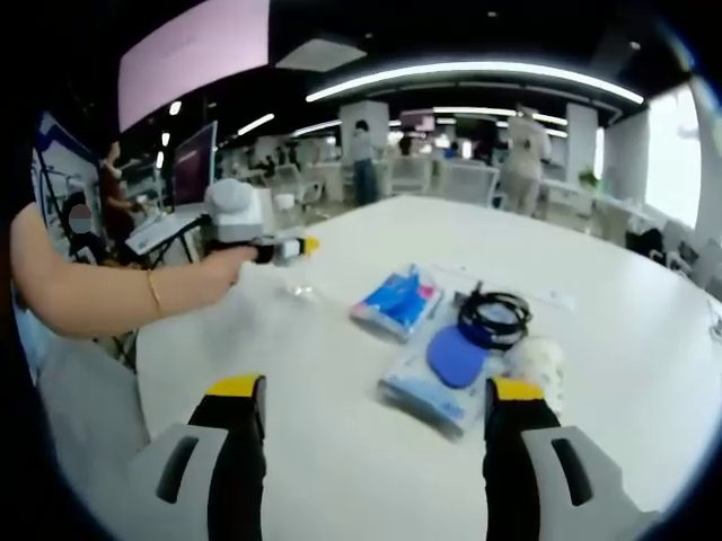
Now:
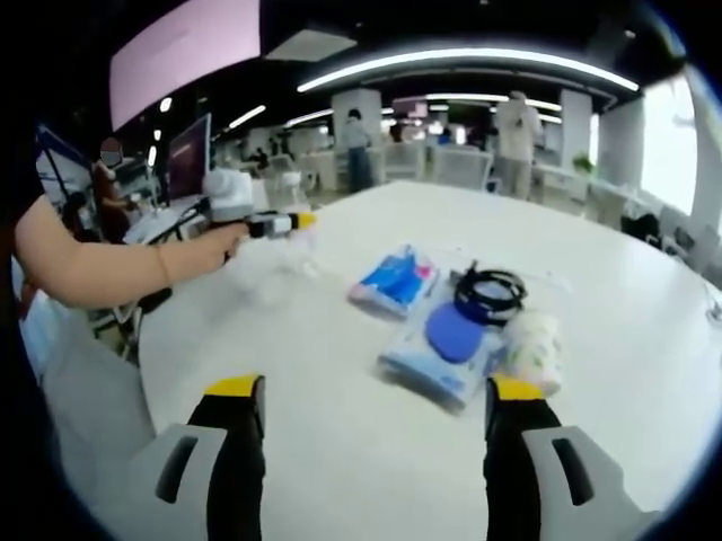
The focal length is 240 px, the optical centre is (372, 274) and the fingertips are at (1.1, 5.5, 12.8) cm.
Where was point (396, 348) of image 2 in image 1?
[397, 373]
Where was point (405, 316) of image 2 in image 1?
[407, 338]
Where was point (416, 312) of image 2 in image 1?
[418, 335]
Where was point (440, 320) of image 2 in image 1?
[442, 344]
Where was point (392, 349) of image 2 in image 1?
[392, 374]
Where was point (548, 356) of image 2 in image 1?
[551, 385]
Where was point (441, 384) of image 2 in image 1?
[441, 411]
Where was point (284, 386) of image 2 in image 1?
[283, 405]
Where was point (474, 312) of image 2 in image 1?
[477, 336]
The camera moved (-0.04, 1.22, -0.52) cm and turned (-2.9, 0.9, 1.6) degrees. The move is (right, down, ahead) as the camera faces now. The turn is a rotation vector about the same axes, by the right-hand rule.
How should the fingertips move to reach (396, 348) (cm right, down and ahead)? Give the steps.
Match in image 1: (397, 373)
Lens distortion: too large to triangulate
Depth ≈ 25.7 cm
Right of the camera ≈ 2.7 cm
Down from the camera ≈ 8.3 cm
From the fingertips = (right, down, depth) − fingertips = (2.7, 8.3, 25.7) − (1.1, 5.5, 12.8) = (1.6, 2.8, 12.9) cm
Between the fingers? no
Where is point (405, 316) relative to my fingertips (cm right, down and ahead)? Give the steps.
Match in image 1: (407, 338)
Lens distortion: small
With the camera's turn undone = (407, 338) rotated by (2.9, -0.9, -1.6) degrees = (404, 324)
Disparity in y = 324 − 316 = 8 px, too small to triangulate
Depth ≈ 31.2 cm
Right of the camera = (x − centre x) × depth ÷ focal length = (405 − 372) × 31.2 ÷ 240 = 4.3 cm
Down from the camera = (y − centre y) × depth ÷ focal length = (316 − 274) × 31.2 ÷ 240 = 5.5 cm
From the fingertips = (right, down, depth) − fingertips = (4.3, 5.5, 31.2) − (1.1, 5.5, 12.8) = (3.2, 0.0, 18.4) cm
Between the fingers? no
